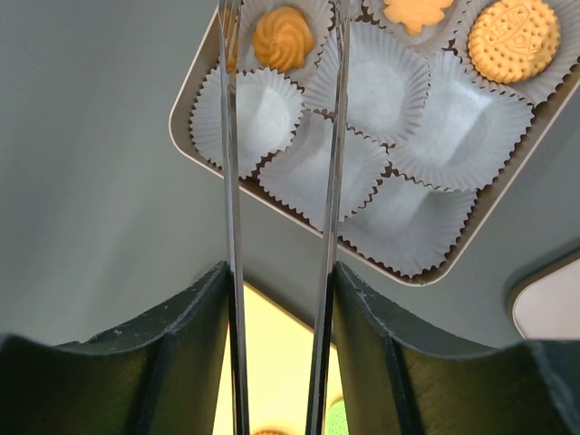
Question: Suppose a robot drags the tray seen at [546, 112] a little to the left. Relative to the image, is that toward the centre or away from the centre?
A) away from the centre B) toward the centre
Answer: B

Question: Does hugging the left side of the frame give less or more clearance from the round orange cookie seen at [514, 36] than hugging the right side?
A) less B) more
Answer: B

Question: Sorting the image centre and the round orange cookie seen at [514, 36] by x ascending, which comes first, the centre or the object?
A) the object B) the centre
Answer: B

